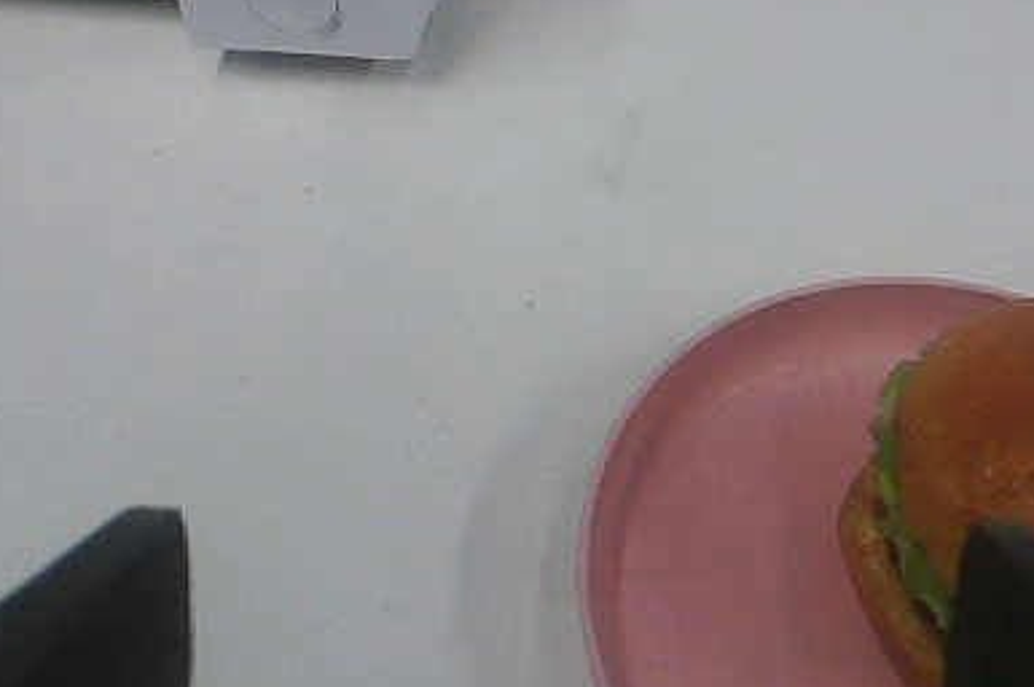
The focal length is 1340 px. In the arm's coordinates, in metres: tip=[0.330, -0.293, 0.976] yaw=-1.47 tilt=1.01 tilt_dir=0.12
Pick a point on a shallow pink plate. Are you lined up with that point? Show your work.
Shallow pink plate: pixel (731, 661)
Where the gripper would land, going straight down: below the image
Error right in the image ≈ 0.040 m
Error up in the image ≈ 0.084 m
Image right, in the arm's axes = (cos(yaw), sin(yaw)) = (cos(-1.47), sin(-1.47)) = (0.101, -0.995)
Image up, in the arm's axes = (-sin(yaw), cos(yaw)) = (0.995, 0.101)
Move = error right × image right + error up × image up = 0.040 × (0.101, -0.995) + 0.084 × (0.995, 0.101) = (0.088, -0.031) m
New position = tip + move = (0.330, -0.293) + (0.088, -0.031) = (0.418, -0.324) m
Distance to move = √(0.088² + (-0.031)²) = 0.093 m
Lined up (within 0.02 m)? 0.093 ≥ 0.02, so no
